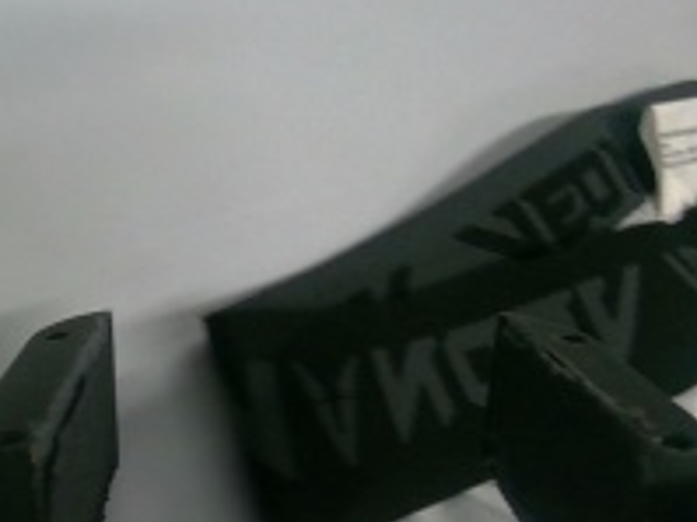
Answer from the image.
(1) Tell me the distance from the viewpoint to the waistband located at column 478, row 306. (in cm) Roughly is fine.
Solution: Somewhere near 14 cm.
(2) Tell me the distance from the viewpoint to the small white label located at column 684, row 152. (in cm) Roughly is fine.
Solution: Somewhere near 21 cm.
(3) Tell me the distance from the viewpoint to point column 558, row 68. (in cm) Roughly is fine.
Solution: Somewhere near 23 cm.
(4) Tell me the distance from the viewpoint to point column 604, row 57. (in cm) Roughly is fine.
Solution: Somewhere near 24 cm.
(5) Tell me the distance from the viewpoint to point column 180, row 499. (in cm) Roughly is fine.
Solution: Somewhere near 11 cm.
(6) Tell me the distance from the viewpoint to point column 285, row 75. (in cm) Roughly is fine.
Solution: Somewhere near 16 cm.
